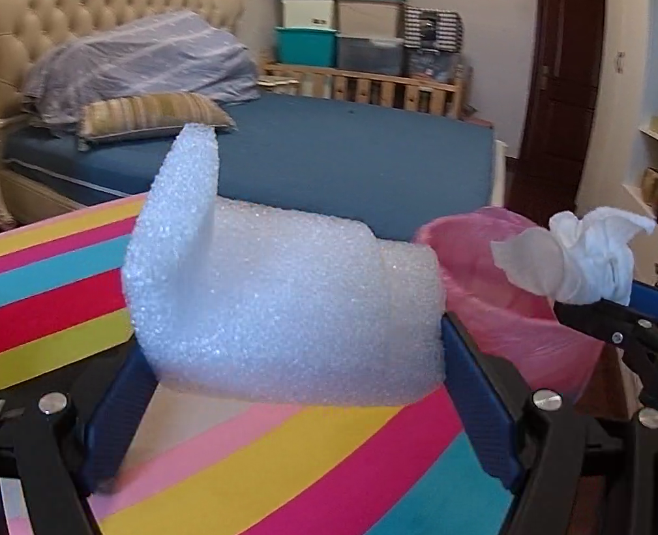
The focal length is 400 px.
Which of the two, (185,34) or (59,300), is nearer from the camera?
(59,300)

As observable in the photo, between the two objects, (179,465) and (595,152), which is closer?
(179,465)

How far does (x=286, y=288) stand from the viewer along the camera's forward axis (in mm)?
106

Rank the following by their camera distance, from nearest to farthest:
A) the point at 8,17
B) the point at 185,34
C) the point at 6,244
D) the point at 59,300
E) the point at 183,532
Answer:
the point at 183,532
the point at 59,300
the point at 6,244
the point at 8,17
the point at 185,34

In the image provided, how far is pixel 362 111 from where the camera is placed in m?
1.92

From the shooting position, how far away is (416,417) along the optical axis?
0.788 ft

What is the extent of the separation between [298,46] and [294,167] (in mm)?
2557

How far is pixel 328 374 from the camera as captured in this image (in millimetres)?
105

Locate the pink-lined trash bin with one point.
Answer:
[516, 329]

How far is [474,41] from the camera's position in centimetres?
314.8

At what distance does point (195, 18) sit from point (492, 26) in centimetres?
272.1

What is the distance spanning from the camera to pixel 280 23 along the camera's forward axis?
10.165ft

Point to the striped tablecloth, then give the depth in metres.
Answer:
[237,505], 0.179 metres

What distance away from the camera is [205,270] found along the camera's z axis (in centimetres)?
10.0

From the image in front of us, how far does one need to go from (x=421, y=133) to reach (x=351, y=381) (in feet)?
5.28

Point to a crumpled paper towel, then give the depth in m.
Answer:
(575, 264), 0.162 m

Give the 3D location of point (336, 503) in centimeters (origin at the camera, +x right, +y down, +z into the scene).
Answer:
(0.6, 12.5, 18.6)

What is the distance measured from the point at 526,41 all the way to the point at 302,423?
389.2 cm

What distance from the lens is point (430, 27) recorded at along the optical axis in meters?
2.55

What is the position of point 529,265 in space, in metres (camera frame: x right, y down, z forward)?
(0.095, 0.001, 0.175)
